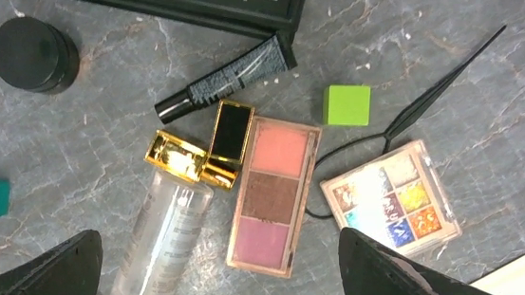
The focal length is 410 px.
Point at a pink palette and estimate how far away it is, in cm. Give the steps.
Position in the image: (273, 196)
Endpoints: (254, 271), (285, 120)
Size in pixels = √((285 − 254)² + (271 − 120)²) = 154 px
Actual size ≈ 10.6 cm
Distance = focal length × actual size / size in pixels = 410 × 10.6 / 154 = 28.2 cm
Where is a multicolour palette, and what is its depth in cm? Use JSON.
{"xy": [391, 198], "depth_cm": 27.5}
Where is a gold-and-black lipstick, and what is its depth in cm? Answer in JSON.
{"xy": [230, 139], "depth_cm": 26.2}
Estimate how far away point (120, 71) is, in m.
0.285
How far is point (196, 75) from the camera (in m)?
0.281
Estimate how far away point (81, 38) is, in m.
0.284
